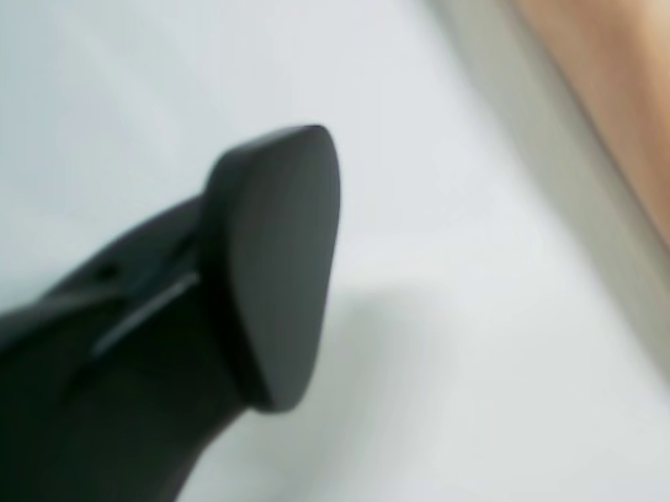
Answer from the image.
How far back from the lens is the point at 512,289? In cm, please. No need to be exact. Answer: 15cm
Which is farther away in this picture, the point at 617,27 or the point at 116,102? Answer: the point at 116,102
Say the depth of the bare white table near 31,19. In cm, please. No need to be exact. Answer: 17cm
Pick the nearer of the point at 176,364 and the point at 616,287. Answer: the point at 176,364
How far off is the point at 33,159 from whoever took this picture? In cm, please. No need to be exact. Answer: 17cm
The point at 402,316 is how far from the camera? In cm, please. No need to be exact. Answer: 16cm
